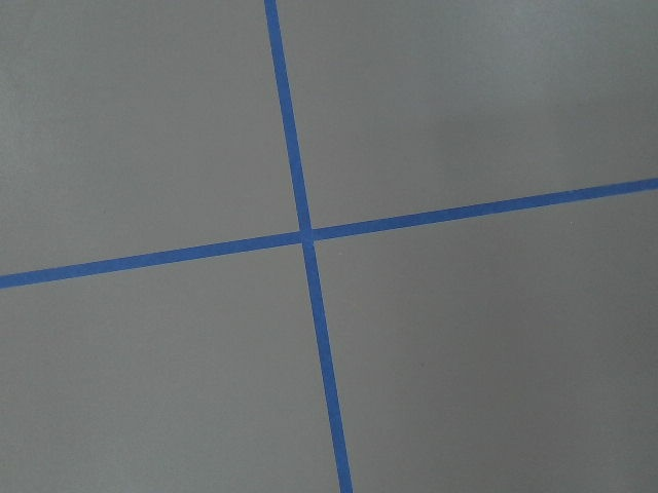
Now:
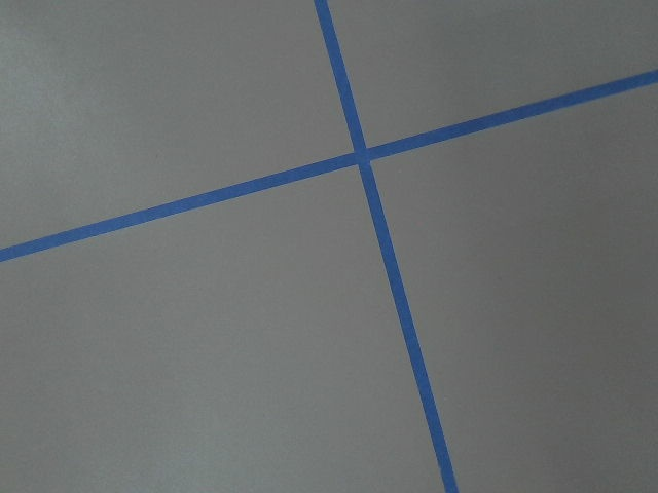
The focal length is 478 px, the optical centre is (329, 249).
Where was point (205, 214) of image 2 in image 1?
[146, 274]
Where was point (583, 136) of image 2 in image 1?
[506, 241]
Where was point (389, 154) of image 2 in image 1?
[332, 237]
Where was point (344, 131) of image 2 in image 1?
[293, 211]
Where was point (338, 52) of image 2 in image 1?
[295, 137]
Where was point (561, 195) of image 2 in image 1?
[483, 292]
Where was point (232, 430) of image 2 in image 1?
out of view
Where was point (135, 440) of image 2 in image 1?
out of view
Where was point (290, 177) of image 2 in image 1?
[235, 247]
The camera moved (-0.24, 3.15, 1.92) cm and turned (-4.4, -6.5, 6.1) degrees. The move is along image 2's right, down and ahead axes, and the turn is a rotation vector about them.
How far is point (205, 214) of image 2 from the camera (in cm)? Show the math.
Match in image 1: (146, 274)
Lens distortion: small
With the camera's turn undone = (146, 274) rotated by (4.4, 6.5, -6.1) degrees = (208, 253)
Disparity in y = 253 - 214 = 39 px
Pixels from centre = 253 - 249 = 4 px
Depth = (focal length * move down - pixels from centre * move ahead) / disparity = (478 * 3.15 - 4 * 1.92) / 39 = (1505.7 - 7.68) / 39 = 1498.02 / 39 = 38.4 cm
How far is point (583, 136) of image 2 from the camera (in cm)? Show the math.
Match in image 1: (506, 241)
Lens distortion: small
With the camera's turn undone = (506, 241) rotated by (4.4, 6.5, -6.1) degrees = (568, 180)
Disparity in y = 180 - 136 = 44 px
Pixels from centre = 180 - 249 = -69 px
Depth = (focal length * move down - pixels from centre * move ahead) / disparity = (478 * 3.15 - (-69) * 1.92) / 44 = (1505.7 - (-132.48)) / 44 = 1638.18 / 44 = 37.2 cm
